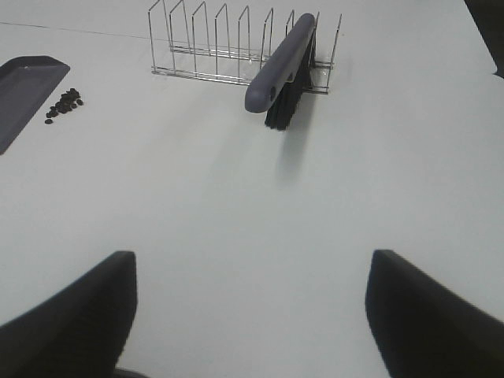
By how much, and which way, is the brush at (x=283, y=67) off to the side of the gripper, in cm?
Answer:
4.4 right
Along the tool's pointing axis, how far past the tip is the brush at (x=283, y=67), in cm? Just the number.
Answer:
36.6
